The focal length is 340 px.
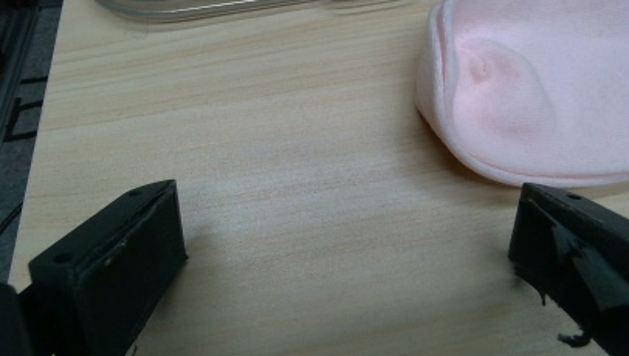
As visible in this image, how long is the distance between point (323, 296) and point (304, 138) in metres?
0.05

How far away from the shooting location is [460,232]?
10.0 centimetres

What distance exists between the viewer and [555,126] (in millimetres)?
106

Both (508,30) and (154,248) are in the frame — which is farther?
(508,30)

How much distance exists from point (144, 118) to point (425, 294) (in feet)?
0.35

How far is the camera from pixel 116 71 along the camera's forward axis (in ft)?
0.42

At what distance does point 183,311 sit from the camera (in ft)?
0.30

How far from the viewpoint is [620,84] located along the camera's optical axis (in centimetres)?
11.4

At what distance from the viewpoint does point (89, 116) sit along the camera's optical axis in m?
0.12

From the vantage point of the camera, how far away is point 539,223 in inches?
2.95

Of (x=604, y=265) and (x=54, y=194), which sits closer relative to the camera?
(x=604, y=265)

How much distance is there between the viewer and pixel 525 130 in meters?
0.10

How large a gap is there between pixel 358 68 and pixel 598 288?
9.7 cm

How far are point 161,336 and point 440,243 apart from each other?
81 millimetres

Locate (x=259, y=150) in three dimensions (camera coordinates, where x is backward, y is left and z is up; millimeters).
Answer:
(-112, 18, 9)

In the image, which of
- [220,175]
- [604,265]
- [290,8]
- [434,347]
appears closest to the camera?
[604,265]

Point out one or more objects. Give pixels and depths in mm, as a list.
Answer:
- sock [546, 92]: 111 mm

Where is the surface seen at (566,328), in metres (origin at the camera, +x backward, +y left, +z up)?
(-0.088, -0.066, -0.040)
